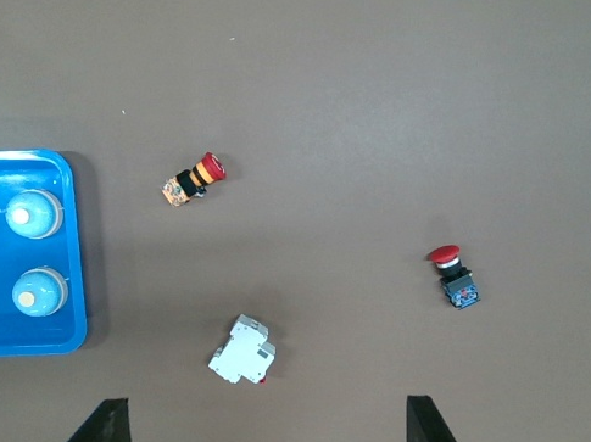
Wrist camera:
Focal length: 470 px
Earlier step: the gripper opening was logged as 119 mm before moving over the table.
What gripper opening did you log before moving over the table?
119 mm
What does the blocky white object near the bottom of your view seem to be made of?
It looks like plastic
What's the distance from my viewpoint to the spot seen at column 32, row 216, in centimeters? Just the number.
58.0
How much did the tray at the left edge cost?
I can't tell the tray's price from a photo.
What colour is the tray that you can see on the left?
Bright blue
